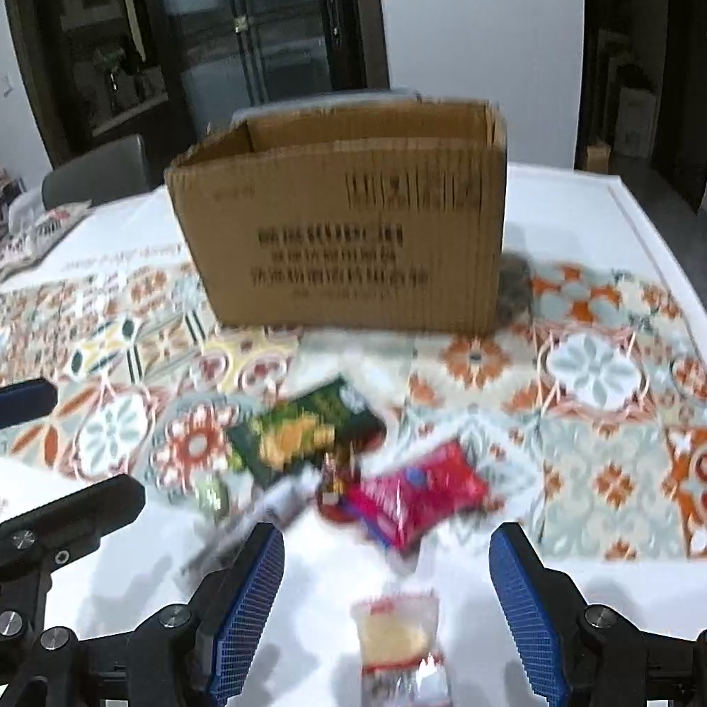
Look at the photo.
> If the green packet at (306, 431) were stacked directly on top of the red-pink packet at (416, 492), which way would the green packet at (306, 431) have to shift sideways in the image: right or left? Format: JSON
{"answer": "right"}
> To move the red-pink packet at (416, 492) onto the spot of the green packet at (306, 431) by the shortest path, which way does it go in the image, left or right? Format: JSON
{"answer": "left"}
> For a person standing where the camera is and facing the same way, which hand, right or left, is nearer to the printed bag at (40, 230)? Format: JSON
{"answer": "left"}
